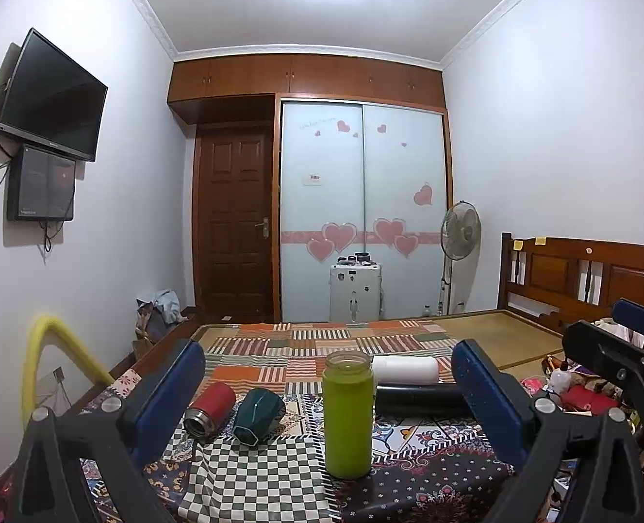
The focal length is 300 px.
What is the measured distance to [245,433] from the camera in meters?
0.386

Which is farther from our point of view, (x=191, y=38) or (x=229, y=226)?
(x=229, y=226)

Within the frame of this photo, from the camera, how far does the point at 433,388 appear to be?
18.06 inches

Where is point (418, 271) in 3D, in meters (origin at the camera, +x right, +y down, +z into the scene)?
(0.831, 0.087, 2.495)

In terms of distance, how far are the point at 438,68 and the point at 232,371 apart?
2963 millimetres

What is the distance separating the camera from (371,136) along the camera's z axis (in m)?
2.359

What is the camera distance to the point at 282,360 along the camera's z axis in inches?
45.60

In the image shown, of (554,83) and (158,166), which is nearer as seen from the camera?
(554,83)

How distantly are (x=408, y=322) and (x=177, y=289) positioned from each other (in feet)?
7.138

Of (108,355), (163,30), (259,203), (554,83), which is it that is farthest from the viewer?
(259,203)

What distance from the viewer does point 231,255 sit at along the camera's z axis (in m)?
2.963

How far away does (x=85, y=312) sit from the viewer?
1.199 metres

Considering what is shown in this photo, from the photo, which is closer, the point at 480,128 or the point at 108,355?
the point at 108,355

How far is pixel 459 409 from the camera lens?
428 millimetres

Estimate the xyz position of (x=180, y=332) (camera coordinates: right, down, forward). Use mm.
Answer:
(-641, 321, 1223)

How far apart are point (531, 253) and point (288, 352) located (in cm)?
146.5

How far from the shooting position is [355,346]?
1.305m

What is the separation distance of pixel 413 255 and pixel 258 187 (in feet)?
5.381

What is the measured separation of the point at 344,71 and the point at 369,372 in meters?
2.629

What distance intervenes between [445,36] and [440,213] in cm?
159.3

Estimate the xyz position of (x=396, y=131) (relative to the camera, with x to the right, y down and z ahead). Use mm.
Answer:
(641, -1131, 2365)

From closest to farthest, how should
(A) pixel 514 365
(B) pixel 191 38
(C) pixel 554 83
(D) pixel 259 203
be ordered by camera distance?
(A) pixel 514 365, (C) pixel 554 83, (B) pixel 191 38, (D) pixel 259 203

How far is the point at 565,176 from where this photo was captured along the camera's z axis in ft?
3.731
